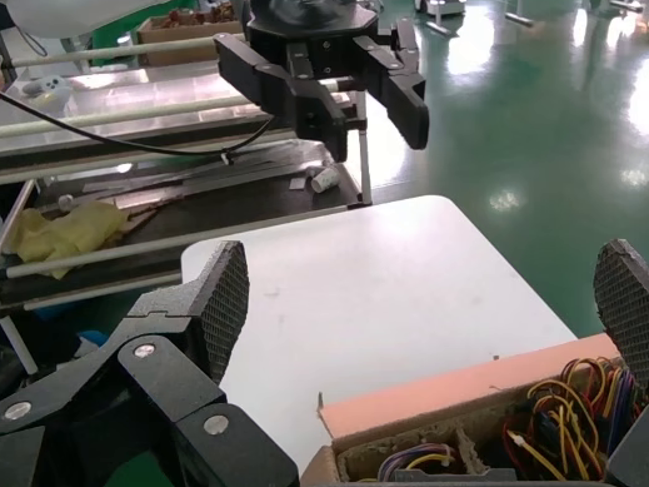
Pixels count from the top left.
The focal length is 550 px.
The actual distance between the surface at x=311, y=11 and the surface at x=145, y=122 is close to 109.5 cm.
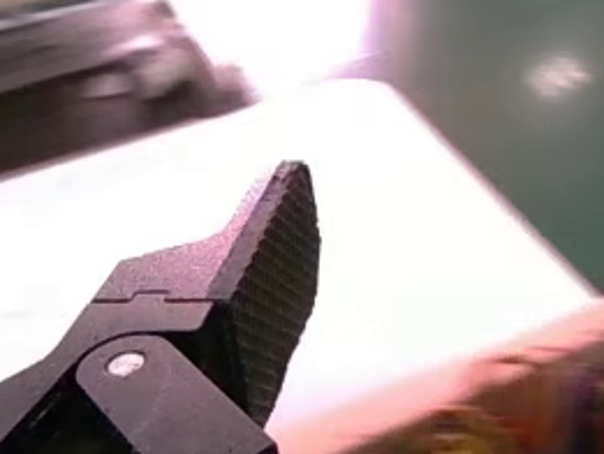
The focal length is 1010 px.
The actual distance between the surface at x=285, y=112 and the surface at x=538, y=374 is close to 78.0 cm.
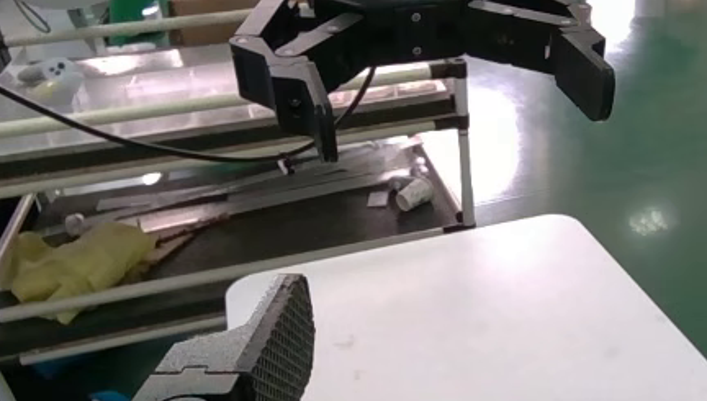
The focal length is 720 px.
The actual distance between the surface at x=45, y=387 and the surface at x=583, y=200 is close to 176.9 cm.
